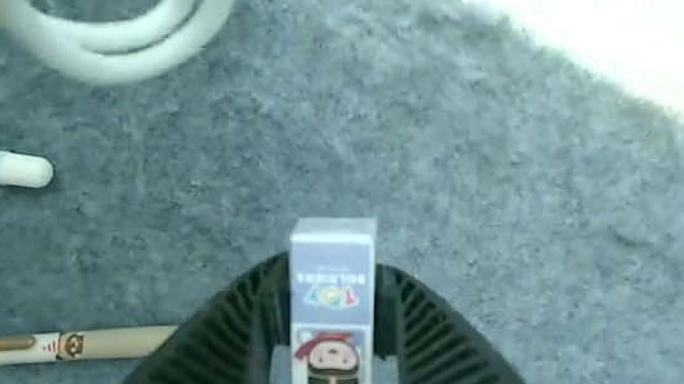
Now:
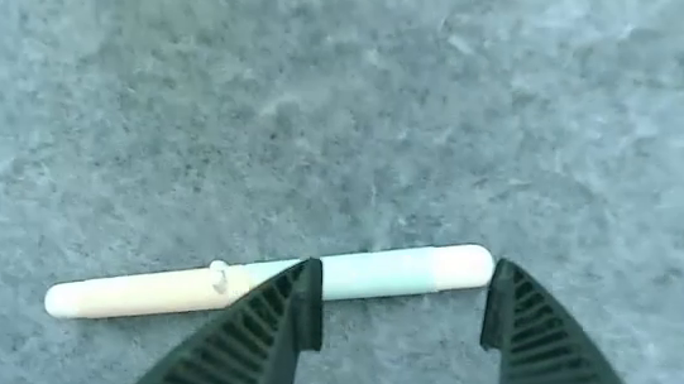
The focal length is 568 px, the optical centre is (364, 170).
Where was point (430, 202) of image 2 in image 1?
[17, 119]
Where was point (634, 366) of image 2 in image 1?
[141, 263]
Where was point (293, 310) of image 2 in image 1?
on the gripper
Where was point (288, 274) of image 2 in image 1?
out of view
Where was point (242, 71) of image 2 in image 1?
out of view
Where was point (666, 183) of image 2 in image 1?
[183, 146]
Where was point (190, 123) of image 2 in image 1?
out of view
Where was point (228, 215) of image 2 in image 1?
out of view
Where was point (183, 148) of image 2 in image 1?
out of view
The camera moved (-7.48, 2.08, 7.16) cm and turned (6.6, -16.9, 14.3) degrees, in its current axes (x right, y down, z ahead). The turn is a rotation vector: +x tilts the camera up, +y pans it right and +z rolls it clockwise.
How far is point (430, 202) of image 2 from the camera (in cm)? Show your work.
In image 1: (17, 119)
Lens distortion: small
Corrected for the turn = (17, 119) rotated by (-6.6, 16.9, -14.3) degrees = (221, 244)
Disparity in x = 221 - 430 = -209 px
Pixels from centre = 221 - 364 = -143 px
Depth = (focal length * move right - pixels from centre * move ahead) / disparity = (568 * (-7.48) - (-143) * 7.16) / (-209) = (-4248.64 - (-1023.88)) / (-209) = -3224.76 / (-209) = 15.4 cm
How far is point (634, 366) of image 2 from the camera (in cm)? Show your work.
In image 1: (141, 263)
Lens distortion: small
Corrected for the turn = (141, 263) rotated by (-6.6, 16.9, -14.3) degrees = (350, 354)
Disparity in x = 350 - 634 = -284 px
Pixels from centre = 350 - 364 = -14 px
Depth = (focal length * move right - pixels from centre * move ahead) / disparity = (568 * (-7.48) - (-14) * 7.16) / (-284) = (-4248.64 - (-100.24)) / (-284) = -4148.4 / (-284) = 14.6 cm
